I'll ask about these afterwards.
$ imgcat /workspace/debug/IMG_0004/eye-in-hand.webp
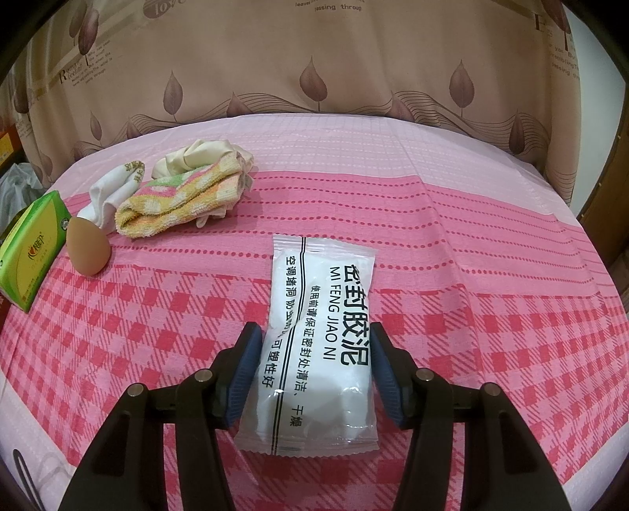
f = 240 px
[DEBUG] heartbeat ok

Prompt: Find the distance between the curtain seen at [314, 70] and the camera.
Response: ~28.9 centimetres.

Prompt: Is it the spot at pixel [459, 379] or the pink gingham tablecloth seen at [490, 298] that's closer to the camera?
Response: The spot at pixel [459, 379].

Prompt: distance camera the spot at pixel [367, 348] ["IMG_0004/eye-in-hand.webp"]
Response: ~10.3 centimetres.

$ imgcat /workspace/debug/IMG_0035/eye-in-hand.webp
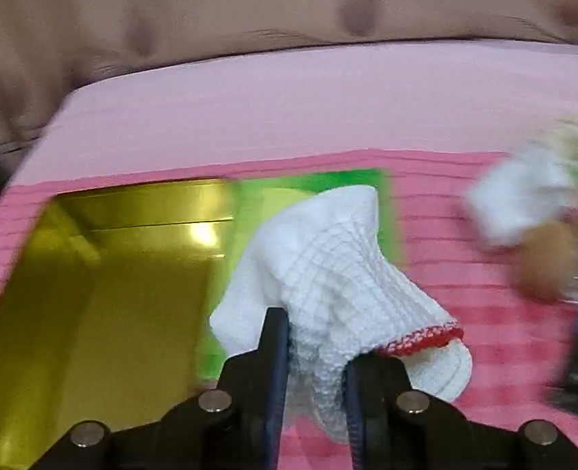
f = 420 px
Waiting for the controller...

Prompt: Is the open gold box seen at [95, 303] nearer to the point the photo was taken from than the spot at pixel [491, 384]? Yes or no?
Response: No.

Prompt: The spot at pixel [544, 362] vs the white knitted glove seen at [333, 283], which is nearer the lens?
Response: The white knitted glove seen at [333, 283].

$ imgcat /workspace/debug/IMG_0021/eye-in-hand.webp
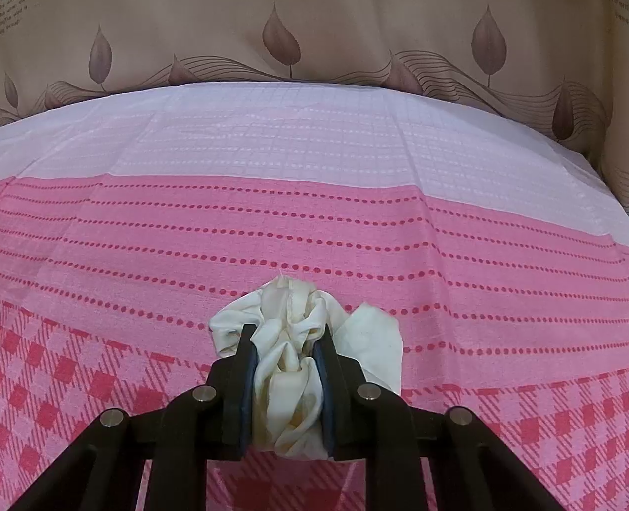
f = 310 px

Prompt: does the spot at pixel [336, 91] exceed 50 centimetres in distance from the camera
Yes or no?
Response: No.

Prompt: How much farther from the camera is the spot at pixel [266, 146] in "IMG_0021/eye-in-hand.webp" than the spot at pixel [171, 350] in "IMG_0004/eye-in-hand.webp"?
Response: 11.8 centimetres.

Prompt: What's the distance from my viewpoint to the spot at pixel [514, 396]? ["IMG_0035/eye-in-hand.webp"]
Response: ~20.0 centimetres.

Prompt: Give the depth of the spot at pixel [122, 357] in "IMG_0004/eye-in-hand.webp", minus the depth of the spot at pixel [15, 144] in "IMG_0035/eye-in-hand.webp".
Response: -44.8 centimetres.

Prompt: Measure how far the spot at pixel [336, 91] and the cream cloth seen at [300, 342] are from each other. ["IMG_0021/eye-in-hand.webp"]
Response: ~30.2 centimetres.

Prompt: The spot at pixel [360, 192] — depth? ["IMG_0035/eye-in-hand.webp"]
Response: ~15.0 centimetres.

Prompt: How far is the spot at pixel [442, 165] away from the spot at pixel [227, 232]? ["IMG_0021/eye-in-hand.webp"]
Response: ~17.9 centimetres.

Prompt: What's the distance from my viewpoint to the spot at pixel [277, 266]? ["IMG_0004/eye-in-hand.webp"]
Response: ~14.1 centimetres.

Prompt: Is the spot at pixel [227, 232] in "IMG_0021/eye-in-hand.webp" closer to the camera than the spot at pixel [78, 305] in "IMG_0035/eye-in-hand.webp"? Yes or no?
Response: Yes.

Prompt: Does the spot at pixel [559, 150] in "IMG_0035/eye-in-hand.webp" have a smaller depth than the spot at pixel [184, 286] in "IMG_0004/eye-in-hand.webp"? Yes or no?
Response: No.

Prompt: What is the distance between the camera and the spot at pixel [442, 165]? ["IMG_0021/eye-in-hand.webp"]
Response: ~23.2 centimetres.

